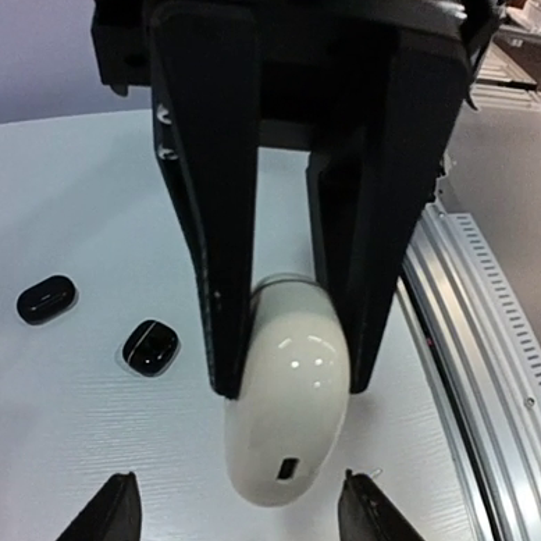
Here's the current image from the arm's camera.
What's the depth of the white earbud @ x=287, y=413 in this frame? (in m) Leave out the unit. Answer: 0.084
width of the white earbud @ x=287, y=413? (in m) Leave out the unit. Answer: 0.021
